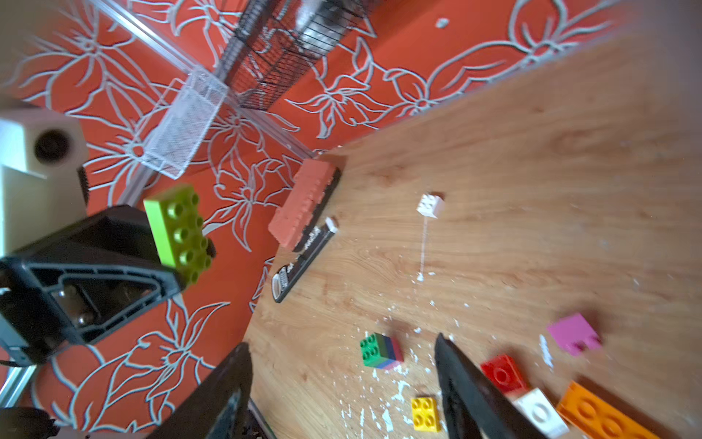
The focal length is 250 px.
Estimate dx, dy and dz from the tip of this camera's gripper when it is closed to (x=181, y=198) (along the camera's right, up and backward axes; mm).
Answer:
(-108, 60, -68)

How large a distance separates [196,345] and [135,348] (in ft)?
0.461

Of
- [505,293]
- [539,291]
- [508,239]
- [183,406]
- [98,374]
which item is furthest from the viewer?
[98,374]

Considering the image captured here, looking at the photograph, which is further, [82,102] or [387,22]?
[82,102]

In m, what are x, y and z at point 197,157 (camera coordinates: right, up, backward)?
(-0.448, 0.160, -0.752)

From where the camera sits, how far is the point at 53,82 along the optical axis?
1.864 ft

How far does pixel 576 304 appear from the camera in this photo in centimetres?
26.3

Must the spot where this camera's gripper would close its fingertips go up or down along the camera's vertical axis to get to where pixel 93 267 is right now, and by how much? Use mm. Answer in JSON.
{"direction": "up", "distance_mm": 20}

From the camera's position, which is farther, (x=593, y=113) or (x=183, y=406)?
(x=593, y=113)

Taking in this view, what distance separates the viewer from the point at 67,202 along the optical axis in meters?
0.159

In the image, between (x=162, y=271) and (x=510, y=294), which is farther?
(x=510, y=294)

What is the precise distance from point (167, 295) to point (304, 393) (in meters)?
0.428

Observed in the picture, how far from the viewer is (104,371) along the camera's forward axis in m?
0.595

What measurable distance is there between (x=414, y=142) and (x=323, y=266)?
13.95 inches

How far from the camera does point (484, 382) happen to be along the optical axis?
71 mm

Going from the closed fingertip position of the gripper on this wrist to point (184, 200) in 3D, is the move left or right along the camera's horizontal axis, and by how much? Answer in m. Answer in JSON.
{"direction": "left", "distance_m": 0.107}

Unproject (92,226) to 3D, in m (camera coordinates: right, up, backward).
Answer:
(-0.171, -0.008, -0.167)

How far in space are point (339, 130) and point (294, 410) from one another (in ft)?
2.310

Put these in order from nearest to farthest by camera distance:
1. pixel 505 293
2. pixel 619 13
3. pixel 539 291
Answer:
pixel 539 291 < pixel 505 293 < pixel 619 13

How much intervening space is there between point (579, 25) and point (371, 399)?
2.124ft

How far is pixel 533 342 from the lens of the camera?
0.901ft

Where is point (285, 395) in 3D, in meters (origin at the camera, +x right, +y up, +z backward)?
(-0.124, -0.360, -0.520)

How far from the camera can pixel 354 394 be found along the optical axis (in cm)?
40.7

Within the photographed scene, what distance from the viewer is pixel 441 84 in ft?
1.798

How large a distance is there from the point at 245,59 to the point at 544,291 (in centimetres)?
77.7

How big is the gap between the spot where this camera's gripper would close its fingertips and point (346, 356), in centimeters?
40.6

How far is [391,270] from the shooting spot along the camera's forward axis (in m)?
0.461
